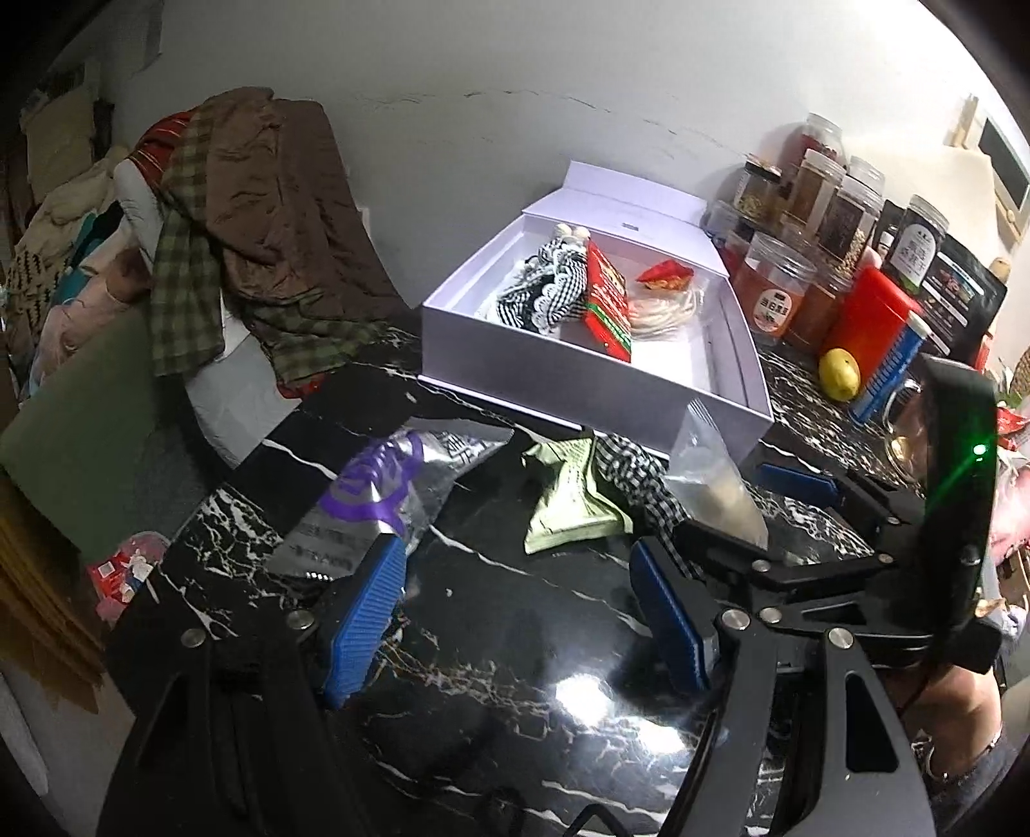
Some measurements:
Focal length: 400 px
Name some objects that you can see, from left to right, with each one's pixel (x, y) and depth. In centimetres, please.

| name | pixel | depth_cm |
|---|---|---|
| brown jacket | [279, 201] | 51.1 |
| silver purple snack bag | [400, 483] | 15.9 |
| green snack packet | [571, 507] | 19.0 |
| red food packet | [606, 316] | 27.6 |
| white cardboard box | [638, 223] | 40.1 |
| red food packet | [668, 275] | 31.0 |
| clear plastic pouch | [702, 474] | 17.1 |
| clear spice jar | [756, 196] | 40.5 |
| clear spice jar | [770, 285] | 33.3 |
| clear spice jar | [824, 298] | 33.8 |
| yellow lemon | [839, 373] | 31.0 |

